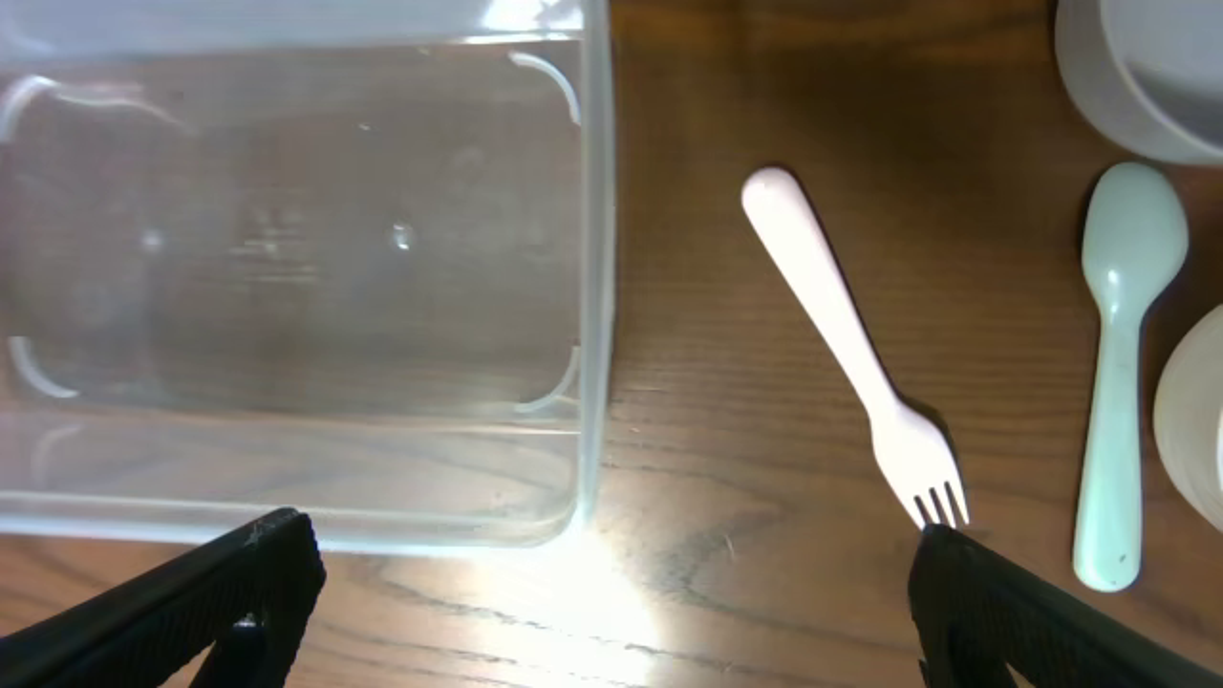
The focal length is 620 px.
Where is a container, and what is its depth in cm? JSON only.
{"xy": [308, 171], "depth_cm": 26.5}
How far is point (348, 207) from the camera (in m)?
0.265
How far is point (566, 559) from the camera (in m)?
0.268
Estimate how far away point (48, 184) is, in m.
0.282
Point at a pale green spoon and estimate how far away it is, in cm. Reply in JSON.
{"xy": [1136, 239], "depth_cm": 21.8}
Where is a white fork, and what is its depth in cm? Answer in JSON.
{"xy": [914, 459], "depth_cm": 23.6}
